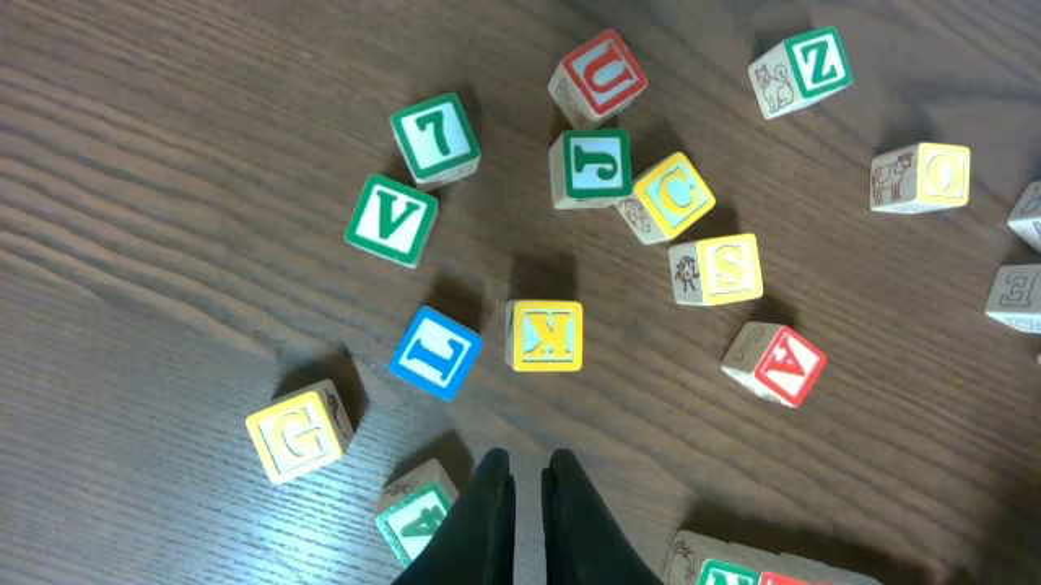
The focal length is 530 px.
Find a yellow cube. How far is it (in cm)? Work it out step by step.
Position in the image: (544, 322)
Edge pixels: (506, 336), (583, 336)
Apparent span = 583 - 506 = 77 px
Actual span ≈ 3.3 cm
Depth = focal length · actual span / apparent span = 530 · 3.3 / 77 = 22.7 cm
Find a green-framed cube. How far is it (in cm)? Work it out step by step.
Position in the image: (396, 212)
Edge pixels: (357, 206), (428, 235)
Apparent span = √((428 - 357)² + (235 - 206)²) = 77 px
Actual span ≈ 3.1 cm
Depth = focal length · actual span / apparent span = 530 · 3.1 / 77 = 21.3 cm
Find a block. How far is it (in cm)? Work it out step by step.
Position in the image: (301, 431)
Edge pixels: (285, 395), (317, 468)
Apparent span = √((317 - 285)² + (468 - 395)²) = 80 px
Actual span ≈ 3.2 cm
Depth = focal length · actual span / apparent span = 530 · 3.2 / 80 = 21.2 cm
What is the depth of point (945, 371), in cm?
29.3
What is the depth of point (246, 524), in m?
0.236
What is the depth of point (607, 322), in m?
0.262
